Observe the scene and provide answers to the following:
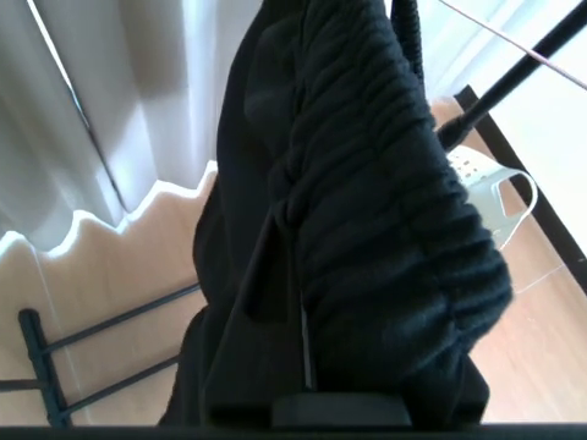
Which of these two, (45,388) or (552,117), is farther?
(552,117)

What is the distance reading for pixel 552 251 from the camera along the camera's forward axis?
5.184 feet

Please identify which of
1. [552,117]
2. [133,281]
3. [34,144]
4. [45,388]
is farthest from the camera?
[552,117]

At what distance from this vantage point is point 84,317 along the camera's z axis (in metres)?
1.118

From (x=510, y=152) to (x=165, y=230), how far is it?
1.369 metres

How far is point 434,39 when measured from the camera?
1236mm

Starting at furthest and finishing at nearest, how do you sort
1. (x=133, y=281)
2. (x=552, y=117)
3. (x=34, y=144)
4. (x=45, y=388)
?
(x=552, y=117) > (x=133, y=281) > (x=45, y=388) > (x=34, y=144)

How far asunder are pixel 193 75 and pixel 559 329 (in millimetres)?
1502

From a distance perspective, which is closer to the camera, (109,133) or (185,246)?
(109,133)

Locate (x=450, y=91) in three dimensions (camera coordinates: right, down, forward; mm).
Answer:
(659, -543, 1681)

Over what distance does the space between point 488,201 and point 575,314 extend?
0.656 metres

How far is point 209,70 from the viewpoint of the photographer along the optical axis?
2.943ft

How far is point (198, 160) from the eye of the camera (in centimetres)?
118.9

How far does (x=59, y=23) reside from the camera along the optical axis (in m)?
0.574

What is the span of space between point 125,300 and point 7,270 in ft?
1.094

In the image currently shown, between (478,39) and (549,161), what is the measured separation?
1.759 ft

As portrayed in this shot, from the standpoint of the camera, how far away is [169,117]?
0.945m

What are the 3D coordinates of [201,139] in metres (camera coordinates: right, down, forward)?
(-0.257, -0.222, 1.108)

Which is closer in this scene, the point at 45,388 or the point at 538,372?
the point at 45,388

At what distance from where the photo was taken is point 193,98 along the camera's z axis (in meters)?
0.906

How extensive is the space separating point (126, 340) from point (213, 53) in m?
0.805

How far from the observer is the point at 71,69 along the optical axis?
2.118ft

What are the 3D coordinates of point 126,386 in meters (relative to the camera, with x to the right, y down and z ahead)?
(-0.453, 0.452, 1.074)
